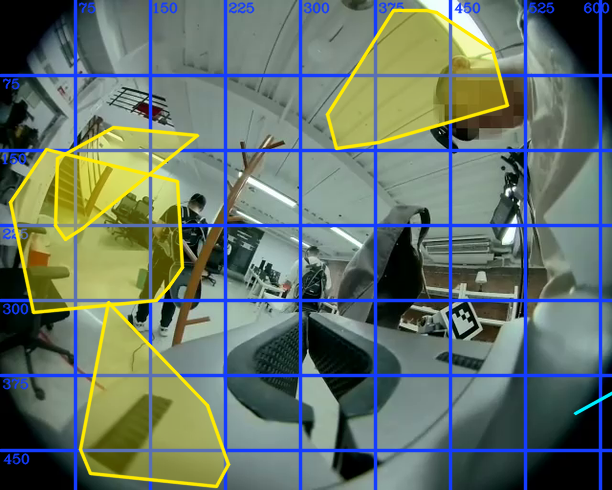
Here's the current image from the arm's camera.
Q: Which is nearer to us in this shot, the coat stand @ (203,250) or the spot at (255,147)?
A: the coat stand @ (203,250)
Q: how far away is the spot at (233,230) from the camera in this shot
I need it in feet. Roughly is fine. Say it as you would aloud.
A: seventeen feet
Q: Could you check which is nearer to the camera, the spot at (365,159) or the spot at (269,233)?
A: the spot at (365,159)
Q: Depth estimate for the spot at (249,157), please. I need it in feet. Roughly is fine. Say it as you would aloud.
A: eight feet
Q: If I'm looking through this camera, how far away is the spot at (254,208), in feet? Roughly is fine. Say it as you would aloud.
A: sixteen feet
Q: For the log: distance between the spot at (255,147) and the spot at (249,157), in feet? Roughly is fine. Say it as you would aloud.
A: one foot
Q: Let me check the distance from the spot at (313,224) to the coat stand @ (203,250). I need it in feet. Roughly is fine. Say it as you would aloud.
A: thirteen feet
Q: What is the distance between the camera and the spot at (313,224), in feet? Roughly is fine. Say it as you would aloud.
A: fourteen feet
